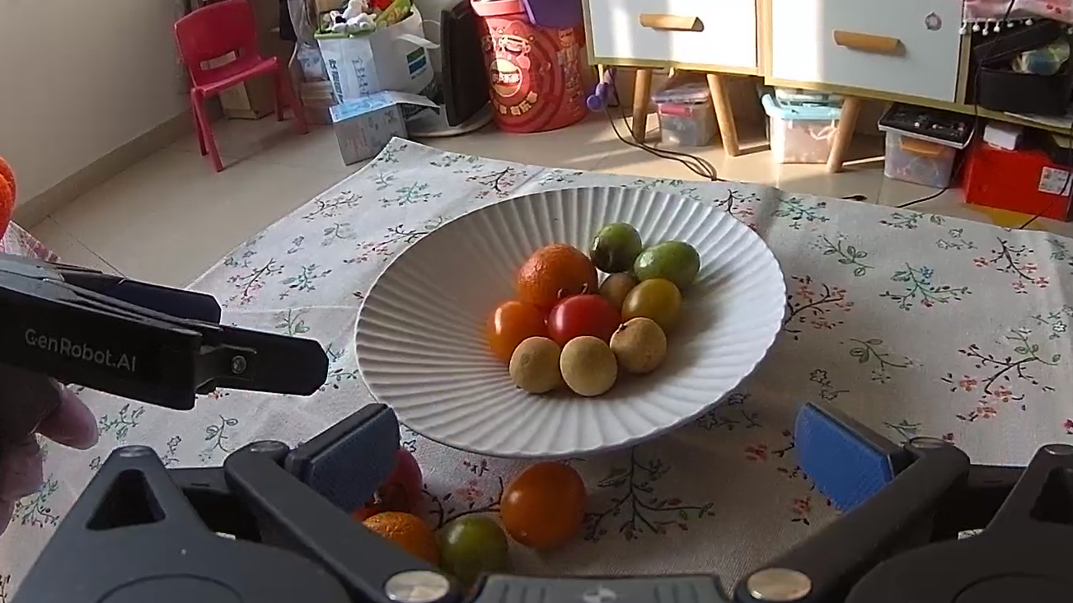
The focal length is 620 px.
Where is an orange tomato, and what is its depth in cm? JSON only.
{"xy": [545, 504], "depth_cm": 16.8}
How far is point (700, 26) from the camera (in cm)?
87.8
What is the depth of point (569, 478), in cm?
17.5
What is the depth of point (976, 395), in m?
0.195
